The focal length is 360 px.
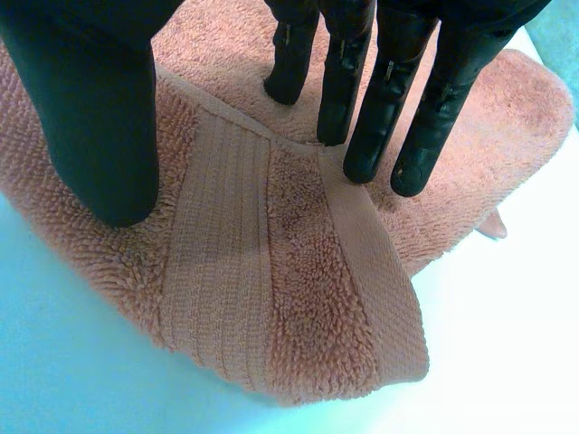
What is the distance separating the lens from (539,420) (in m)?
0.203

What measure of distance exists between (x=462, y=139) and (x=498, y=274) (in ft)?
0.298

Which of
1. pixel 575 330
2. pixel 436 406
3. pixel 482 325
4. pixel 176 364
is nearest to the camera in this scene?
pixel 176 364

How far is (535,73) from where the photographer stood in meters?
0.250

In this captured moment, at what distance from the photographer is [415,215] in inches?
6.95

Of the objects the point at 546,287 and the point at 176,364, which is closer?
the point at 176,364

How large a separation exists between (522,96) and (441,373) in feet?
0.639

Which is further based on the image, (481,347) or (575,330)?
(575,330)

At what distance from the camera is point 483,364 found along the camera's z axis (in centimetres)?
19.3

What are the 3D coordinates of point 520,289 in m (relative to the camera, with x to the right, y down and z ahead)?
(0.157, 0.051, 0.237)

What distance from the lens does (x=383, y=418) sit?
15.1 centimetres

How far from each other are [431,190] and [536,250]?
0.138m

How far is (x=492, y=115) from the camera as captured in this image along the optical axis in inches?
9.32

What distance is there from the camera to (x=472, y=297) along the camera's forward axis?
0.209 metres

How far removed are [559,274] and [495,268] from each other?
0.078 metres

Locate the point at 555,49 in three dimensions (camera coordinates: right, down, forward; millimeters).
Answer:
(382, -234, 500)

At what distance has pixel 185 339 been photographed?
11.0 centimetres

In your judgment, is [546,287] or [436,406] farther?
[546,287]

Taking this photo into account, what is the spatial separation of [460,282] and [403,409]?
85 millimetres

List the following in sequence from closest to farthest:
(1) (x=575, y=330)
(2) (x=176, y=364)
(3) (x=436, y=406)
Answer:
(2) (x=176, y=364) → (3) (x=436, y=406) → (1) (x=575, y=330)

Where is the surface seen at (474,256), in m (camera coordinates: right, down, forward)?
(0.119, 0.027, 0.223)

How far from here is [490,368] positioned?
19.5 centimetres

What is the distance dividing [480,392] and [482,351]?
0.072ft
